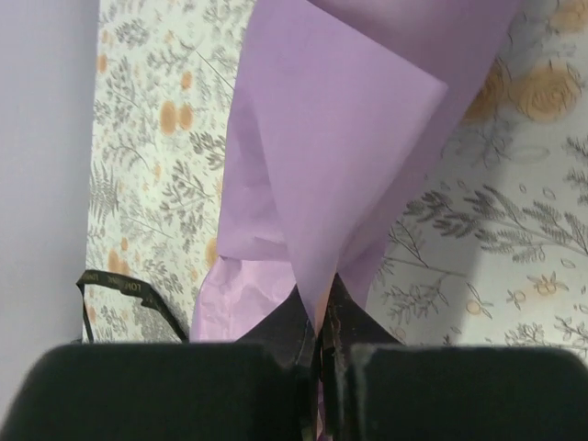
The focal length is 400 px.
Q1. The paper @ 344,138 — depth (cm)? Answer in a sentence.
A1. The paper @ 344,138 lies at roughly 12.8 cm from the camera.

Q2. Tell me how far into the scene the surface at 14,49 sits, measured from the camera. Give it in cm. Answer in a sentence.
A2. From the lens, the surface at 14,49 is about 60.1 cm away.

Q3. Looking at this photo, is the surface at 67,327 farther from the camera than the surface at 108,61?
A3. Yes.

